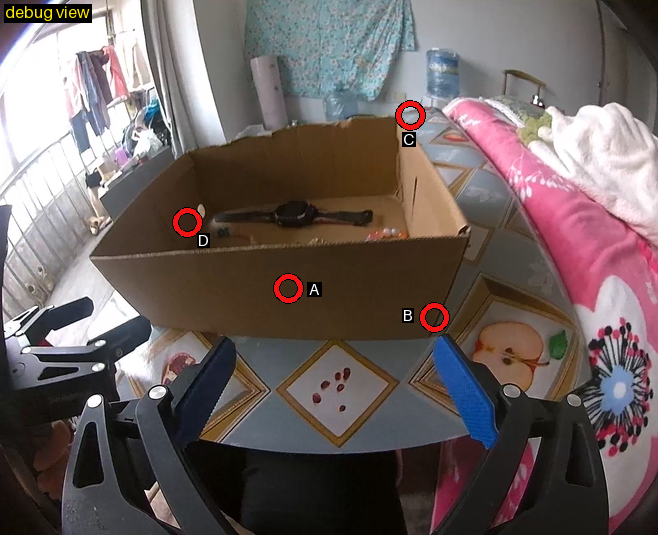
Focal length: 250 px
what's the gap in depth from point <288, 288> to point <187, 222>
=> about 0.155 metres
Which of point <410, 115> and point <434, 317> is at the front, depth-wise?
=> point <434, 317>
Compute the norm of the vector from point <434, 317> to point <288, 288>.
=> about 0.100 metres
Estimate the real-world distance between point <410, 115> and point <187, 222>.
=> about 0.621 metres
